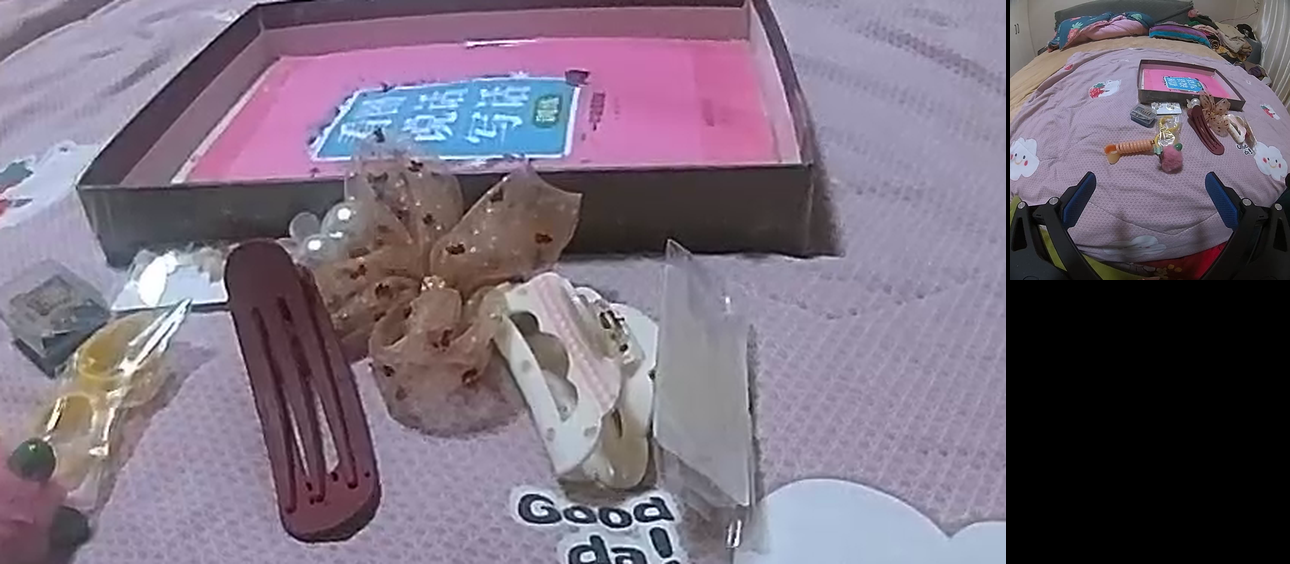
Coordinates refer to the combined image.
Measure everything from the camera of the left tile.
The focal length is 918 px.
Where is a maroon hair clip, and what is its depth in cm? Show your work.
Location: (303, 411)
Edge pixels: (254, 405), (354, 372)
Size in pixels = √((354 - 254)² + (405 - 372)²) = 105 px
Real size ≈ 3.4 cm
Depth = focal length · real size / size in pixels = 918 · 3.4 / 105 = 29.7 cm
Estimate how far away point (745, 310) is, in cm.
30.7
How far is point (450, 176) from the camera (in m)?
0.319
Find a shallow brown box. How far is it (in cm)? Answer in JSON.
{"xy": [695, 207], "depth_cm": 32.6}
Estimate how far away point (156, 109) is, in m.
0.428
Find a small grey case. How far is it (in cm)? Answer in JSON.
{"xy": [47, 309], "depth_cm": 33.1}
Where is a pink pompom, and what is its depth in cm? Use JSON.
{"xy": [14, 518], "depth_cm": 24.2}
